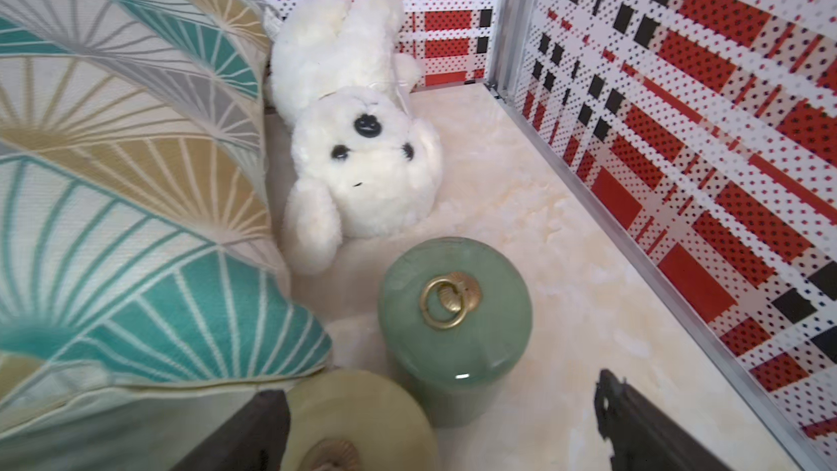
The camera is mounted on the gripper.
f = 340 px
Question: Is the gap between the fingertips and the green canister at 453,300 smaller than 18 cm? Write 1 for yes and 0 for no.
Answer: 1

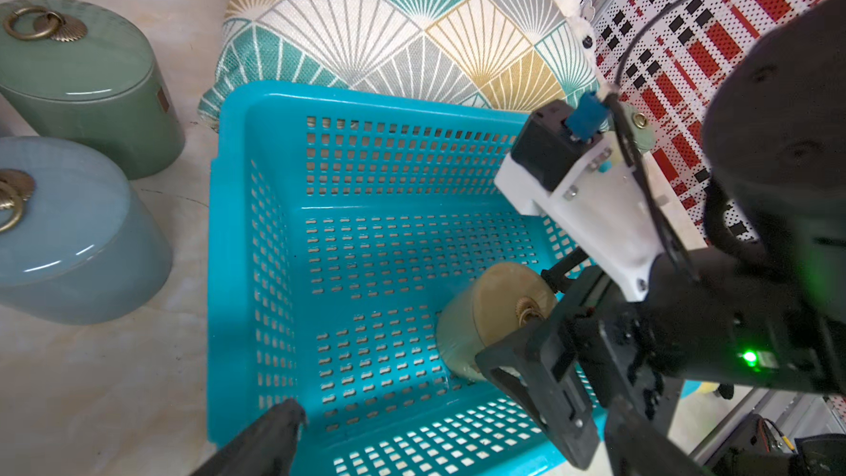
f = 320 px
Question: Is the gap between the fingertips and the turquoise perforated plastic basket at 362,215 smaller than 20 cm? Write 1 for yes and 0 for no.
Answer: 0

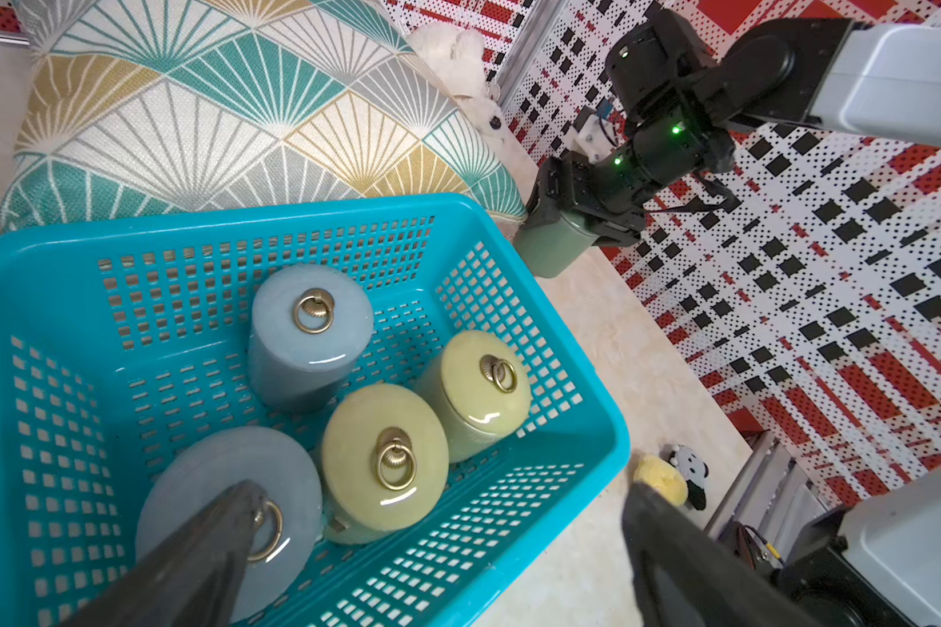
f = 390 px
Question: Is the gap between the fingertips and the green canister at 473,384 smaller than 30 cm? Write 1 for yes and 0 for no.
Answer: 1

